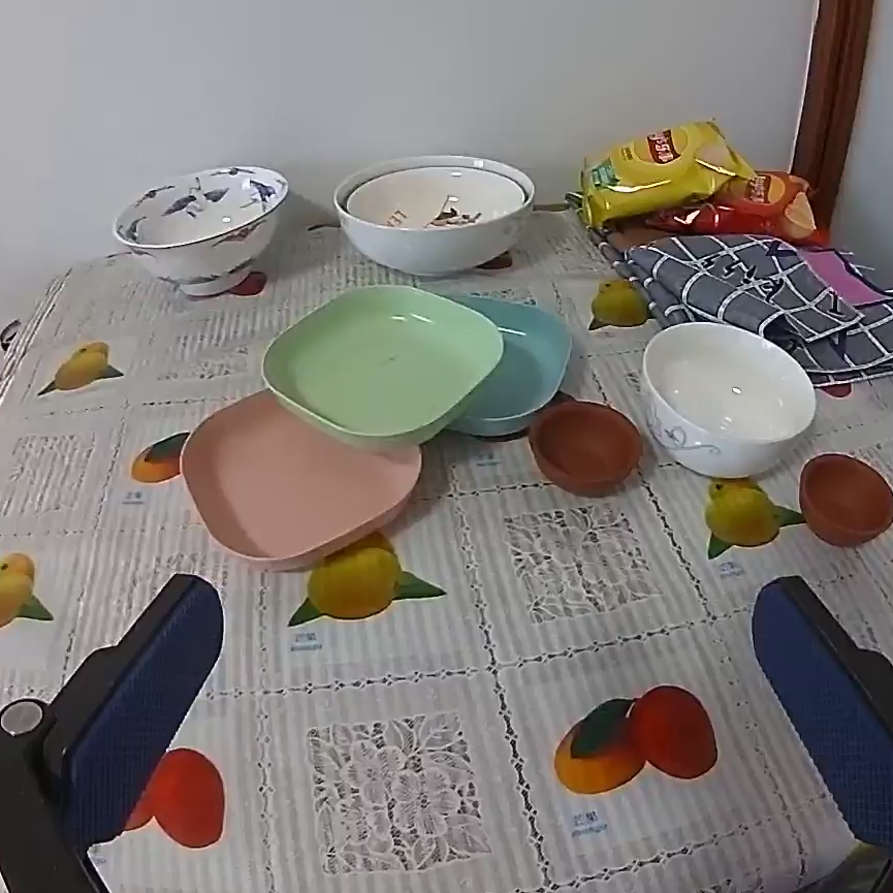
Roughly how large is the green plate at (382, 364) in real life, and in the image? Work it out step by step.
True span ~ 12.7 cm
Edges: (323, 429), (434, 293)
Span in the image = sqrt((434 - 323)**2 + (429 - 293)**2) = 176 px
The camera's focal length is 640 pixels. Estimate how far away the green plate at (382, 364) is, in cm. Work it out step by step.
Distance from the camera = focal length * true span / span in the image = 640 * 12.7 / 176 = 46.2 cm
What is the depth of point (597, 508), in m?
0.394
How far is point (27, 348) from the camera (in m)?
0.514
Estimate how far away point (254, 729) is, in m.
0.275
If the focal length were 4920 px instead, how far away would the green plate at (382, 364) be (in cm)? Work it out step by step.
Distance from the camera = focal length * true span / span in the image = 4920 * 12.7 / 176 = 355.0 cm
